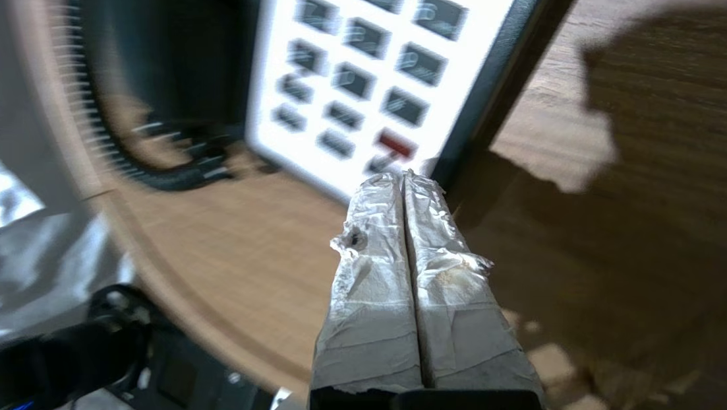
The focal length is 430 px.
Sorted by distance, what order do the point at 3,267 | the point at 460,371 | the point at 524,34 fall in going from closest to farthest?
the point at 460,371
the point at 524,34
the point at 3,267

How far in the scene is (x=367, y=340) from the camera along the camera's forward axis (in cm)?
7.6

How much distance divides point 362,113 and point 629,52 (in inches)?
3.41

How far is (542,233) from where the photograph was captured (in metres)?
0.162

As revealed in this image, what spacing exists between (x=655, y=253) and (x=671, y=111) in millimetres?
47

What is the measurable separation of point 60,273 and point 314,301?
565mm

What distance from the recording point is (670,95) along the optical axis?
13.1cm

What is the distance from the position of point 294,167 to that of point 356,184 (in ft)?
0.092

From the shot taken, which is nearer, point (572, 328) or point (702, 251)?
point (702, 251)

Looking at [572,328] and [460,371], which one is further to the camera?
[572,328]

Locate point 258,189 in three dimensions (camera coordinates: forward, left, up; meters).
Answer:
(0.219, 0.054, 0.008)

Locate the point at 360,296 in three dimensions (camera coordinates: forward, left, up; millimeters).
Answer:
(84, 1, -18)

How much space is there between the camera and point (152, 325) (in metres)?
0.519

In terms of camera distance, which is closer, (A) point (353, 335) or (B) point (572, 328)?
(A) point (353, 335)

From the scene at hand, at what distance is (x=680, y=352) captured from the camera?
14.8cm

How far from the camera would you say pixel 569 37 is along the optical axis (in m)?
0.139

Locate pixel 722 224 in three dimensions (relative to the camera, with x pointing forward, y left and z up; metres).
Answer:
(0.132, -0.113, -0.006)

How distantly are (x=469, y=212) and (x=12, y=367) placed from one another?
0.474m

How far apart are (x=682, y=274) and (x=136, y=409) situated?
60.5 cm

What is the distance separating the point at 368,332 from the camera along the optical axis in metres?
0.077

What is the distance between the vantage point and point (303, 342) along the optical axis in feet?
0.783

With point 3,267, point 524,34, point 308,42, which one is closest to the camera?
point 524,34

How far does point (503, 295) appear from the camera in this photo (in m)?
0.176
